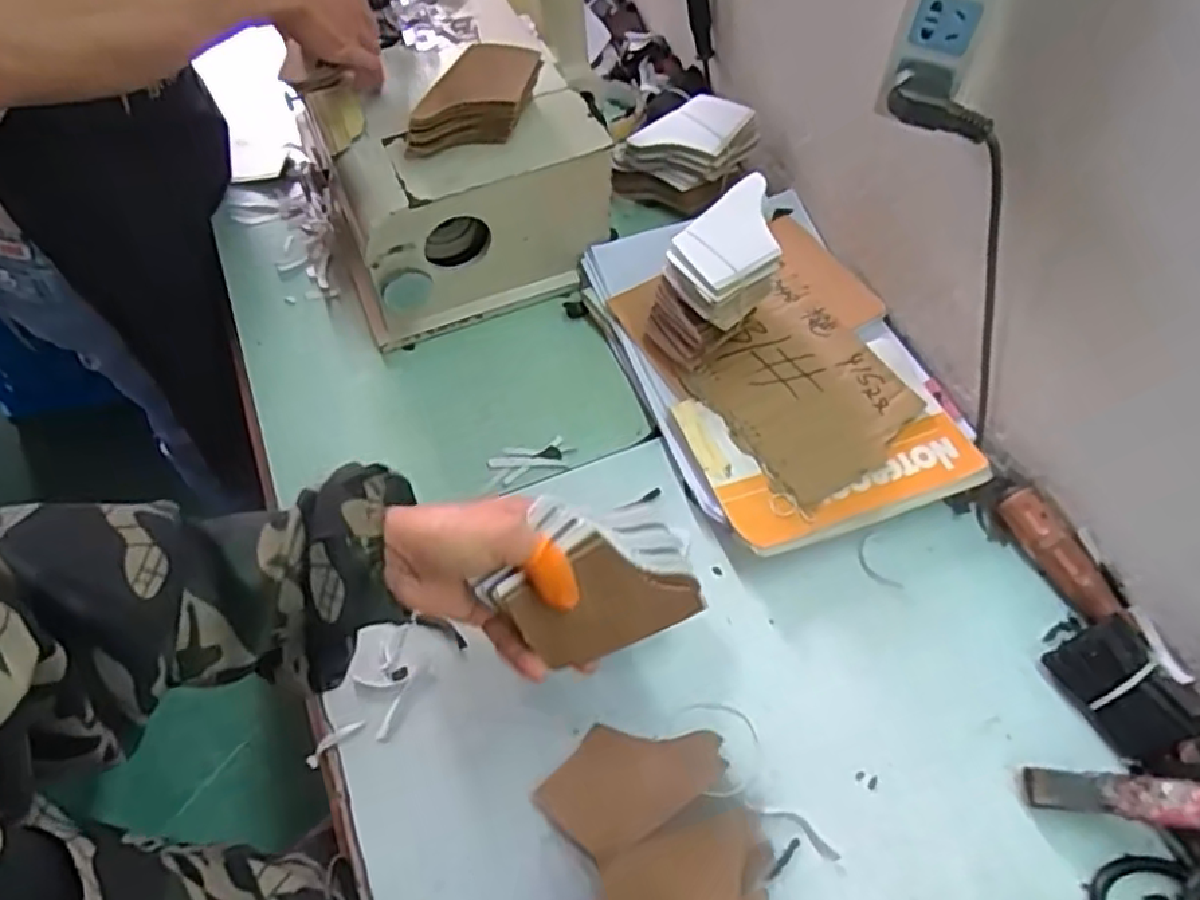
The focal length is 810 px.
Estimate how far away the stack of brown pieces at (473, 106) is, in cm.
66.3
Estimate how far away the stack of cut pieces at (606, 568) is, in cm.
46.6
